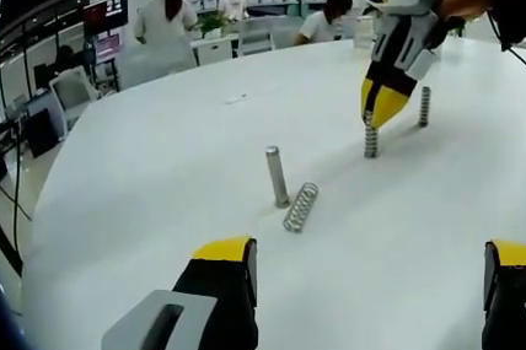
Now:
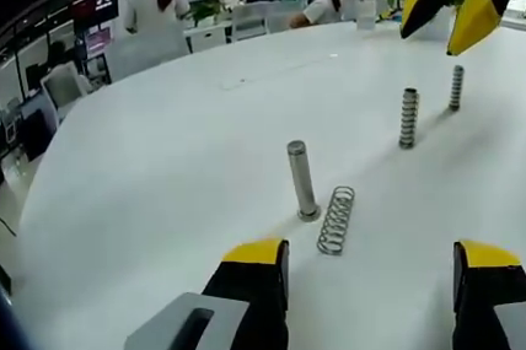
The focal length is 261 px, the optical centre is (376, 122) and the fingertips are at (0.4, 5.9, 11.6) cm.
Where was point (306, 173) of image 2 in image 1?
[280, 171]
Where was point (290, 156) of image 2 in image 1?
[268, 157]
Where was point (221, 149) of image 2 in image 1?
[219, 153]
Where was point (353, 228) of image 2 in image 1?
[314, 215]
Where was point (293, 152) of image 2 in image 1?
[269, 154]
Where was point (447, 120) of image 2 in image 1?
[414, 135]
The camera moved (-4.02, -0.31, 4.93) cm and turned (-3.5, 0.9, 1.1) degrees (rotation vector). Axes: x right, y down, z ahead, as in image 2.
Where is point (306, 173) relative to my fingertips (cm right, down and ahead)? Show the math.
Match in image 1: (280, 171)
Lens distortion: too large to triangulate
Depth by eye: about 15.4 cm
Right of the camera: about -4.3 cm
Down from the camera: about 3.2 cm
From the fingertips = (right, down, depth) - fingertips = (-4.3, 3.2, 15.4) - (0.4, 5.9, 11.6) = (-4.7, -2.7, 3.8) cm
Between the fingers? no
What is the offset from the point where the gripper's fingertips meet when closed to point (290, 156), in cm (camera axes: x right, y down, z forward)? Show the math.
Match in image 1: (268, 157)
Lens distortion: too large to triangulate
Depth by eye: about 14.5 cm
Right of the camera: about -5.0 cm
Down from the camera: about 2.0 cm
From the fingertips = (right, down, depth) - fingertips = (-5.0, 2.0, 14.5) - (0.4, 5.9, 11.6) = (-5.4, -3.9, 2.9) cm
Between the fingers? no
